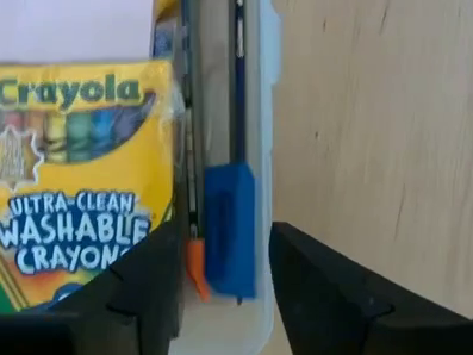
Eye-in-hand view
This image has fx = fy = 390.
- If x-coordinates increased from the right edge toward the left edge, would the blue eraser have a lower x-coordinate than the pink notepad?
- Yes
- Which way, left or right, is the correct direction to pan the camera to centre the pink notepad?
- Left
